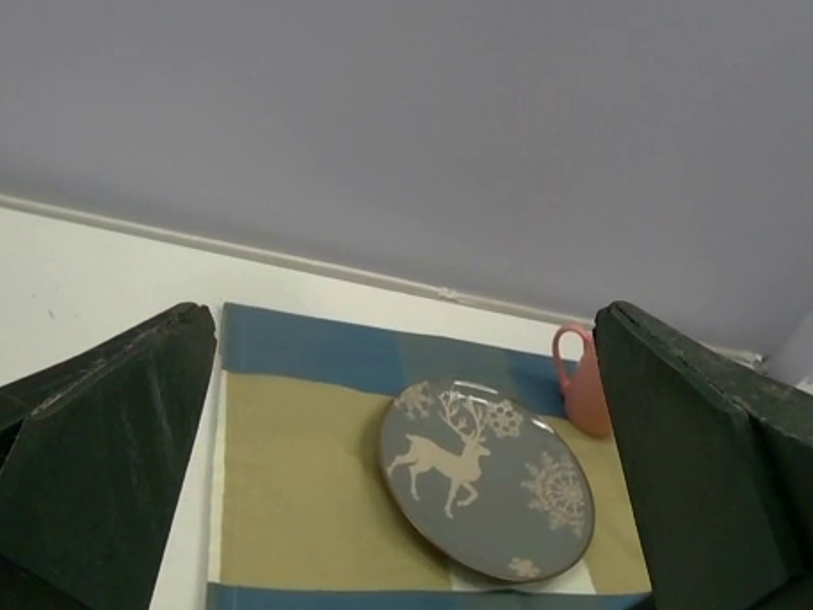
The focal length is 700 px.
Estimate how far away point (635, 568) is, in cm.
61.8
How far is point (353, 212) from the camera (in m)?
0.792
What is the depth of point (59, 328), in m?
0.587
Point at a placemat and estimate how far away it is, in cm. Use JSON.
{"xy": [317, 564], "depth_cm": 50.2}
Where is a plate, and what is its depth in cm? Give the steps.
Pixel: (484, 477)
Edges: (386, 412), (584, 549)
Size in the image = √((584 - 386)² + (549 - 412)²) = 241 px
Actual size ≈ 20.8 cm
Depth = focal length × actual size / size in the image = 700 × 20.8 / 241 = 60.4 cm
